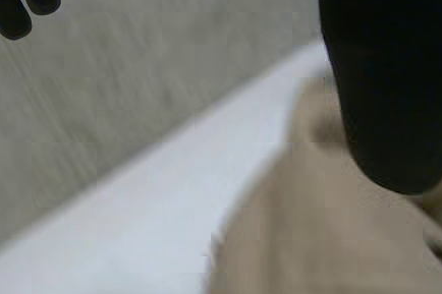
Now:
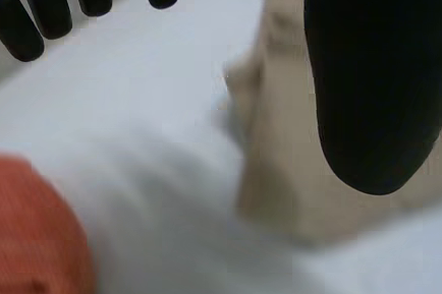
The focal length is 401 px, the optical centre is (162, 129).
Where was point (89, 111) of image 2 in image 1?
out of view
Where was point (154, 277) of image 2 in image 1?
out of view
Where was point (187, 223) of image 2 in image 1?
out of view
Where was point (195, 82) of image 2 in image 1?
[143, 288]
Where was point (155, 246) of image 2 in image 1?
out of view
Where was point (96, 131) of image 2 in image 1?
out of view
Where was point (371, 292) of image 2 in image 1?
out of view
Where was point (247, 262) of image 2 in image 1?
out of view
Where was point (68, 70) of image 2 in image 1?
[43, 257]
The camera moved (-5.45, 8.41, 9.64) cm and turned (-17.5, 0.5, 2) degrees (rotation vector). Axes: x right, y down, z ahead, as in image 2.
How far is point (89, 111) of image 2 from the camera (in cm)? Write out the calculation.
Match in image 1: out of view, so can't triangulate
Estimated depth: about 42.0 cm
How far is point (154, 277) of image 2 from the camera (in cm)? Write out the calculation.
Match in image 1: out of view, so can't triangulate
Estimated depth: about 26.4 cm
